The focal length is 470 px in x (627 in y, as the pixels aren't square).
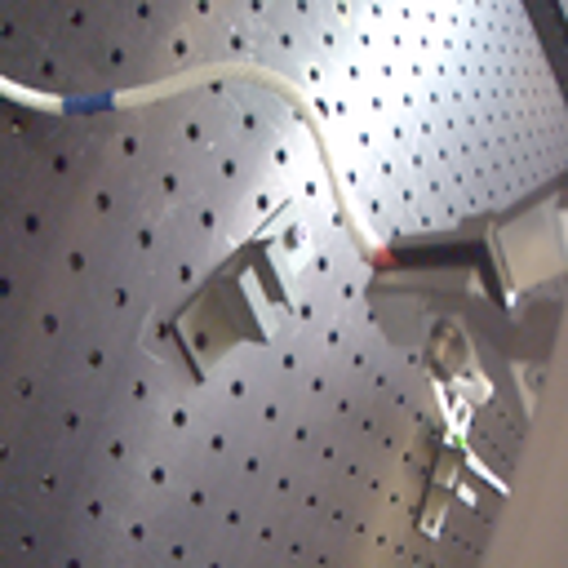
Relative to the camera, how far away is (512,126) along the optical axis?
1.385 ft

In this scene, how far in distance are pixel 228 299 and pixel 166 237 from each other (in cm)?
3.9

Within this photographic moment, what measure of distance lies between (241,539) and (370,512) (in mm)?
102

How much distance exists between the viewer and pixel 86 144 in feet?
0.65

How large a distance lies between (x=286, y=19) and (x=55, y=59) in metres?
0.14

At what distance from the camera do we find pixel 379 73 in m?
0.31

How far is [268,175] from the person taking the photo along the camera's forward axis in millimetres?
256

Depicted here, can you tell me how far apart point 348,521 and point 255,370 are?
4.32 inches

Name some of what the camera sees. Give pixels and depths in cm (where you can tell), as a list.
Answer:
- cable (272, 82)
- green-banded clip (459, 441): 35.2 cm
- fixture (232, 317): 23.9 cm

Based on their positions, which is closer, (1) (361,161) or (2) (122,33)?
(2) (122,33)

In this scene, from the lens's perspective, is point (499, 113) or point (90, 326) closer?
point (90, 326)

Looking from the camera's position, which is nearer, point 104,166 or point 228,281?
point 104,166

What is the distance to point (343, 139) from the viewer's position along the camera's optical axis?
0.946 feet

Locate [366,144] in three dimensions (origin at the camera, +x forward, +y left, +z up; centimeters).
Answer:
(30.3, -5.2, 7.2)

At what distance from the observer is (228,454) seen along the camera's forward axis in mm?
244

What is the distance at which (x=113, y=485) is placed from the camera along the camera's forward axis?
20.7 cm

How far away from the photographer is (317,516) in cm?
27.9

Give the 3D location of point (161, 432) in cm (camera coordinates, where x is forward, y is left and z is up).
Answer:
(22.2, 6.3, -5.4)
